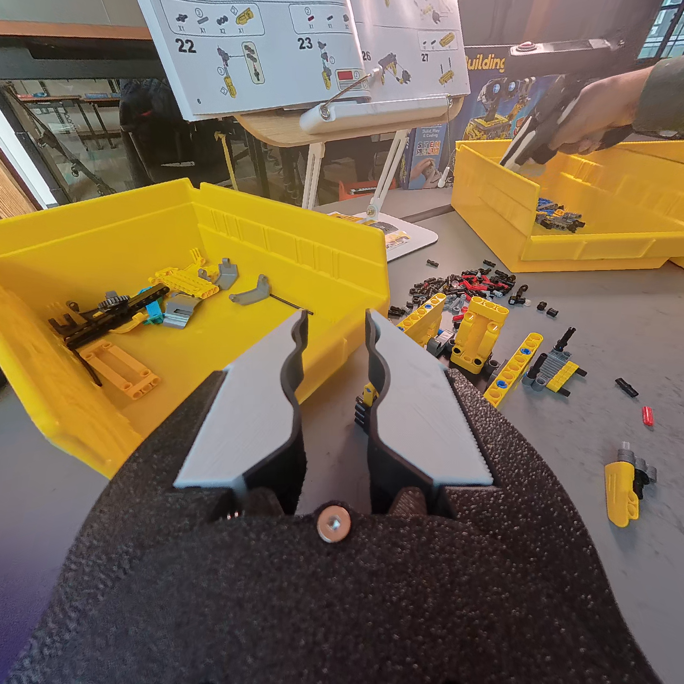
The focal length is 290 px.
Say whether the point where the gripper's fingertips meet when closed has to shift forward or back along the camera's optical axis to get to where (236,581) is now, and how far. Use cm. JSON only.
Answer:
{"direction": "back", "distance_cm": 10.8}

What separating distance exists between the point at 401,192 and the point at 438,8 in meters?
0.307

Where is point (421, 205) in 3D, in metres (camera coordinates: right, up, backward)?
(0.158, 0.271, -0.569)

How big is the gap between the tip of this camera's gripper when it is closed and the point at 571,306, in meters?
0.298

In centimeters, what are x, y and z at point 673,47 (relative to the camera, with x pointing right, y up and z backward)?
(366.0, 324.7, -316.9)

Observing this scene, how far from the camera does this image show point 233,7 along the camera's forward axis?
0.213 metres

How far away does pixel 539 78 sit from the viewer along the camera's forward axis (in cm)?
53.2

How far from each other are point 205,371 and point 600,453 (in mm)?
300

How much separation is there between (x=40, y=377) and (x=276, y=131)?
25.4cm

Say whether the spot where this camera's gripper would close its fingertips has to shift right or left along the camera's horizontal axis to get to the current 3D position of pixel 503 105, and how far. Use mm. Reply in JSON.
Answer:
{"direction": "right", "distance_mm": 312}

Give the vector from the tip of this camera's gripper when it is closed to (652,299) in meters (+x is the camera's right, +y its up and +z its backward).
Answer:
(0.344, 0.033, -0.165)

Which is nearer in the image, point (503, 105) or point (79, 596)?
point (79, 596)

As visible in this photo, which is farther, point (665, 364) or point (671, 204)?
point (671, 204)

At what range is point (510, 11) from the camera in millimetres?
512

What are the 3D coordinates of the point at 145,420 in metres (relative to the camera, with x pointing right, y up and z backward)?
(-0.146, -0.059, -0.214)

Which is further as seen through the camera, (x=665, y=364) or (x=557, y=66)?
(x=557, y=66)

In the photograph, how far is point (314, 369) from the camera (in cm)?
19.3

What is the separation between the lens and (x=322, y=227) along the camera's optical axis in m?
0.247

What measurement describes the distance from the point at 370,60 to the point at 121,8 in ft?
11.877

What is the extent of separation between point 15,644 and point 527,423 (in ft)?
1.000

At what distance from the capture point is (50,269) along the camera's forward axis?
279 millimetres

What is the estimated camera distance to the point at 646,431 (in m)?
0.202

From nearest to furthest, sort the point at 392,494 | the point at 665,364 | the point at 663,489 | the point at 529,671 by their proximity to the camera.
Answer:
the point at 529,671
the point at 392,494
the point at 663,489
the point at 665,364

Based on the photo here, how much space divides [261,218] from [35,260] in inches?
8.36

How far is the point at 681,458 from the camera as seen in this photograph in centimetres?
18.8

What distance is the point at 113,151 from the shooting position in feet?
11.958

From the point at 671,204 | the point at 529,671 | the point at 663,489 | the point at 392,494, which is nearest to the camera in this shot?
the point at 529,671
